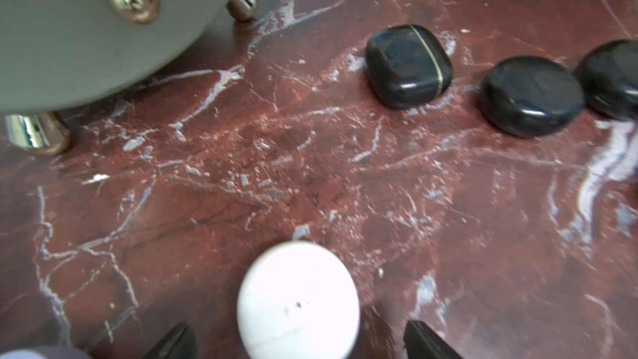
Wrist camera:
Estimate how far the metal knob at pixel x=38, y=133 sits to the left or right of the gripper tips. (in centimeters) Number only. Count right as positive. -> -14.3
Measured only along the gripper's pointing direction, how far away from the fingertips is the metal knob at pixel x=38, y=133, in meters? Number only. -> 0.072
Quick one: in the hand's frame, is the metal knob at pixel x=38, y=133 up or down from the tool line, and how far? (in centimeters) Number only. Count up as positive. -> 5.3
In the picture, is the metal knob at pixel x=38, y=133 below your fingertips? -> no
